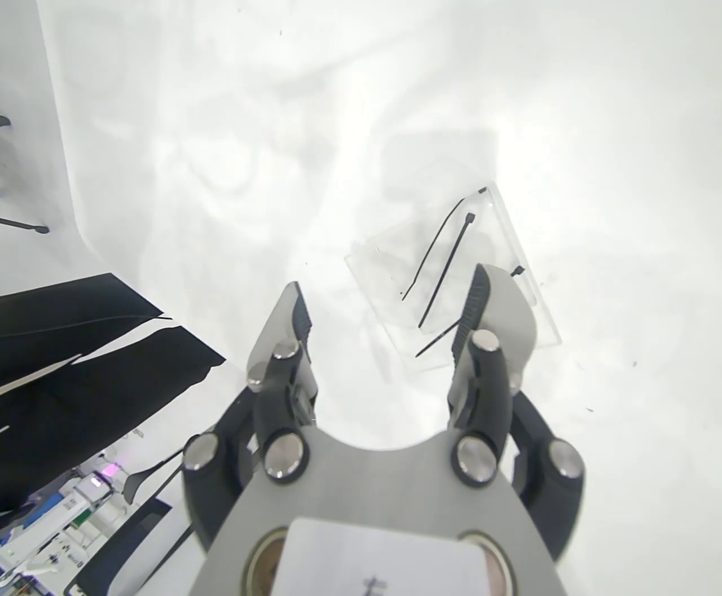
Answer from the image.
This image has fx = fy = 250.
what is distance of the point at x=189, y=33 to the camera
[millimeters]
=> It's roughly 176 mm from the lens.
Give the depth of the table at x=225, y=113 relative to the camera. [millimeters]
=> The table at x=225, y=113 sits about 189 mm away.
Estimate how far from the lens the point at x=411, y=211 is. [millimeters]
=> Estimated at 169 mm.
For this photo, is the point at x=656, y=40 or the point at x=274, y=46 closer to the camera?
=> the point at x=656, y=40
